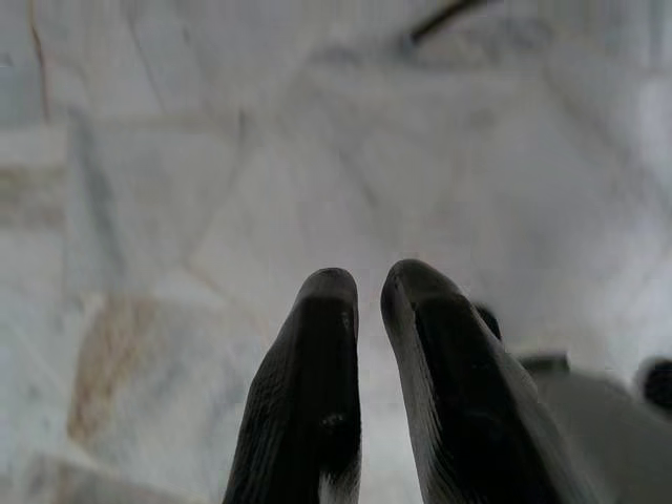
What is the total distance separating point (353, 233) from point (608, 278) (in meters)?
0.387

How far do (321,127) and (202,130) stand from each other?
0.242 meters

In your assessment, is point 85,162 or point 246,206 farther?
point 85,162

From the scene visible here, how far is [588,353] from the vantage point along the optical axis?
0.627 m

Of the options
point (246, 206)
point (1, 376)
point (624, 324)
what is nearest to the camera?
point (624, 324)

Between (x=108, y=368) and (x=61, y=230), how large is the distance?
29.6 centimetres

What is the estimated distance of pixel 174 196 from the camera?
31.28 inches

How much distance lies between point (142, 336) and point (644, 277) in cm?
82.0

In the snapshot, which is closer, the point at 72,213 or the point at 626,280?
the point at 626,280

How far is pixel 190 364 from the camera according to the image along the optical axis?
2.414 ft

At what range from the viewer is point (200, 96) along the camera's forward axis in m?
0.809

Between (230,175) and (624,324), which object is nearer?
(624,324)

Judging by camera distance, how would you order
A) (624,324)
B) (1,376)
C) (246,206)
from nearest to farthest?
(624,324)
(246,206)
(1,376)

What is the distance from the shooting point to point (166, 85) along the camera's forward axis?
0.828m

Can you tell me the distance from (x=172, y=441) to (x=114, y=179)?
505 millimetres

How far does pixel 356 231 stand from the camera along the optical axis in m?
0.692

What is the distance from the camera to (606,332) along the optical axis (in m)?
0.625

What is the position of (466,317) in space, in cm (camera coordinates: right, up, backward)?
(2.1, -1.1, -7.2)

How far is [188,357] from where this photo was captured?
0.738 m

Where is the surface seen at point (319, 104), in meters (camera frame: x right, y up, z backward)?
(-0.034, 0.249, -0.725)

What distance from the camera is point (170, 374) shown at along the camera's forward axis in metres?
0.744

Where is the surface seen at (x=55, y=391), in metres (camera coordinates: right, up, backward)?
(-0.538, -0.264, -0.804)

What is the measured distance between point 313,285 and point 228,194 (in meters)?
0.708
